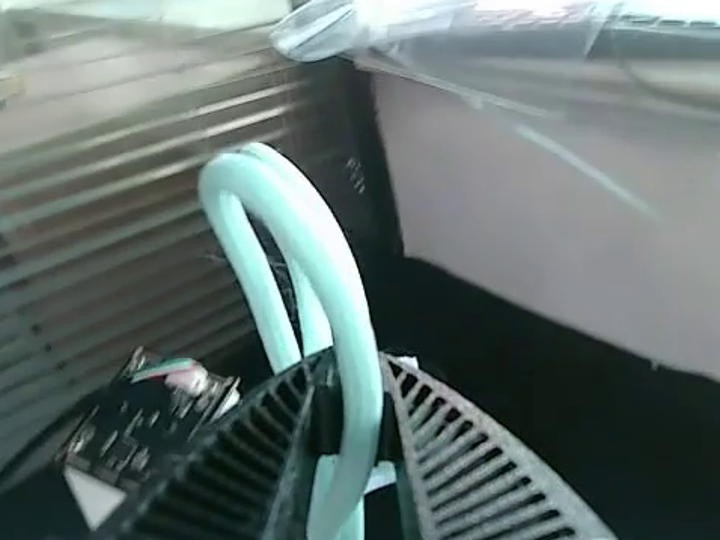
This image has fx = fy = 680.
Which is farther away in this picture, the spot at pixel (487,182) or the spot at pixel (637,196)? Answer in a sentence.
The spot at pixel (487,182) lies farther out.
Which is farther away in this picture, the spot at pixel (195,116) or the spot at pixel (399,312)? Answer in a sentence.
The spot at pixel (399,312) lies farther out.
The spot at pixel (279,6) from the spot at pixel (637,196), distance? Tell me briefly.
Roughly 353 mm in a straight line.
